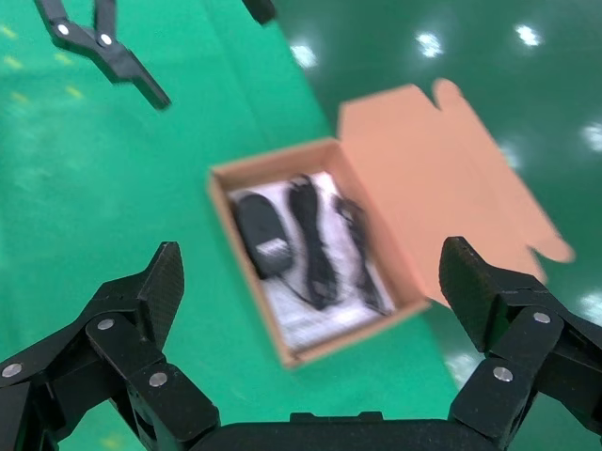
Prompt: What size is the mouse @ (258,220) along its longest edge?
Response: Approximately 111 millimeters

Prompt: Do you know how wide the mouse @ (258,220) is?
Response: Approximately 54 millimeters

